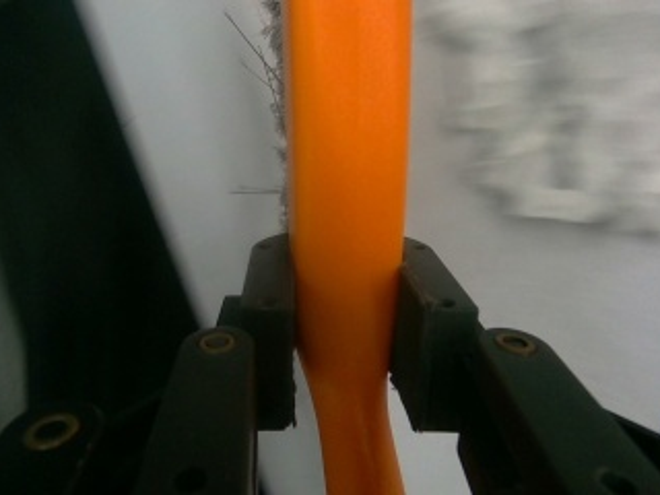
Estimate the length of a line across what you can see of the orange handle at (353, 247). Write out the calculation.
Physical span ≈ 2.2 cm
Opposite edges: (291, 247), (401, 247)
Apparent span = 401 − 291 = 110 px
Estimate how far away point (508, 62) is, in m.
0.200
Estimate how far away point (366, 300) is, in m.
0.088
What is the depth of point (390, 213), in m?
0.086
